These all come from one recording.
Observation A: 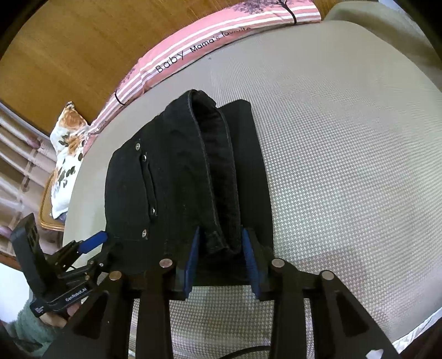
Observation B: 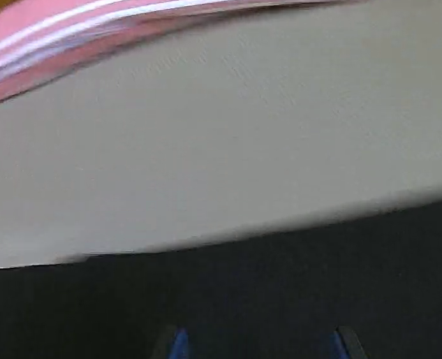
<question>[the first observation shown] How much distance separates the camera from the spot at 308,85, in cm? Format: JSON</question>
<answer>{"answer_cm": 16.9}</answer>
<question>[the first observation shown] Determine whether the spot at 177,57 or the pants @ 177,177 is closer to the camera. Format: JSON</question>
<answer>{"answer": "pants @ 177,177"}</answer>
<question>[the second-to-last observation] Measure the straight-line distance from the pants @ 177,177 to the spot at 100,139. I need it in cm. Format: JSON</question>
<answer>{"answer_cm": 60.2}</answer>
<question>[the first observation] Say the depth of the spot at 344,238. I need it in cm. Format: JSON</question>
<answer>{"answer_cm": 10.1}</answer>
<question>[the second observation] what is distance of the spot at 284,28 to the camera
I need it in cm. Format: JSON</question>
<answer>{"answer_cm": 41.6}</answer>
